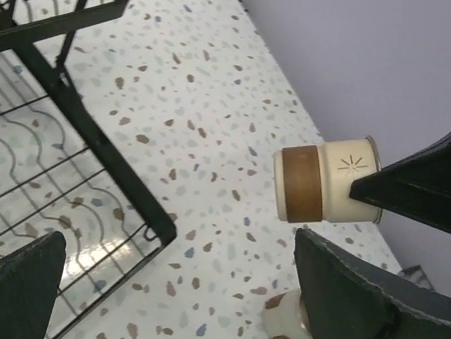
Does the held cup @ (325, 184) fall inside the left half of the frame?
No

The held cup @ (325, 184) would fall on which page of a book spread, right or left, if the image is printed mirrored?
Left

